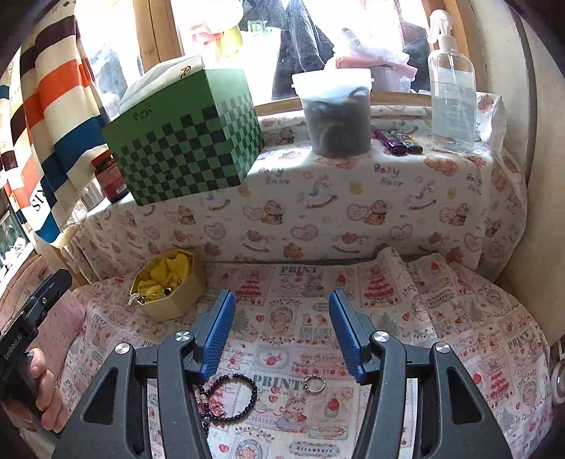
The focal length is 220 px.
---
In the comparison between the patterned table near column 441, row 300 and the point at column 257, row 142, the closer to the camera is the patterned table near column 441, row 300.
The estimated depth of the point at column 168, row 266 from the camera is 0.34 m.
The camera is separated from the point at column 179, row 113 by 0.17 m.
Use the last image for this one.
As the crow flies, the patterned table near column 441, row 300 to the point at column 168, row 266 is 0.42 m.
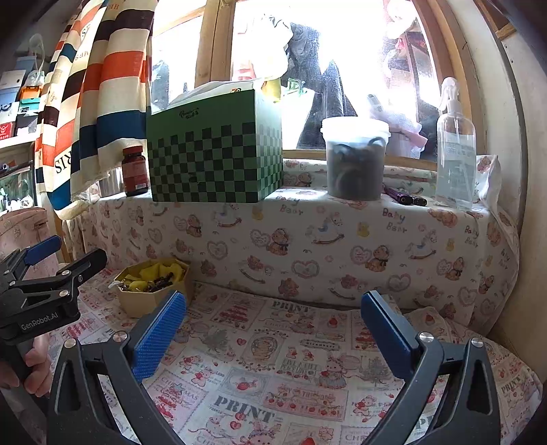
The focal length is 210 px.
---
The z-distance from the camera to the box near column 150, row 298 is 0.22 m.
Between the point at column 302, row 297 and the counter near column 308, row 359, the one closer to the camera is the counter near column 308, row 359.
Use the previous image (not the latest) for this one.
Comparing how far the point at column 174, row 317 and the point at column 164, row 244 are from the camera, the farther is the point at column 164, row 244.
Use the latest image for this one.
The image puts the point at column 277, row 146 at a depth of 0.30 m.
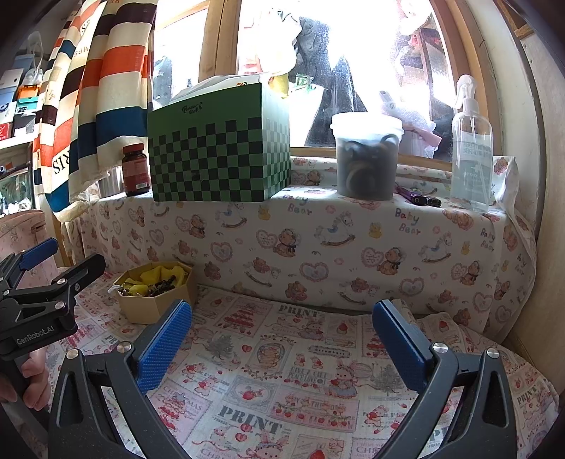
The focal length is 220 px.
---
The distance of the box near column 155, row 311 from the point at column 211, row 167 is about 0.18 m.
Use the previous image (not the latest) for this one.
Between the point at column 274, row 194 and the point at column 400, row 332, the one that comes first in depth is the point at column 400, row 332.
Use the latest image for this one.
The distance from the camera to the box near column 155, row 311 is 0.22 m.
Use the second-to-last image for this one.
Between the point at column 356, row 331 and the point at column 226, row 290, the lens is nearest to the point at column 356, row 331.
